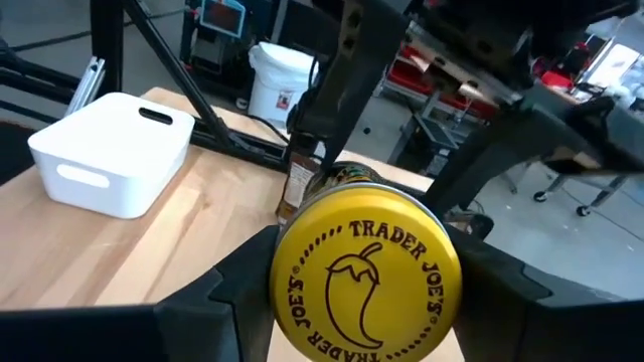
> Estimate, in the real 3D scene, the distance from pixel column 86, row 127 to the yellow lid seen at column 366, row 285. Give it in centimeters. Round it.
50cm
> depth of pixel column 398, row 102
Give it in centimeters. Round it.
434cm
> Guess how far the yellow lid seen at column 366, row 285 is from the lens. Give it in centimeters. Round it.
8cm
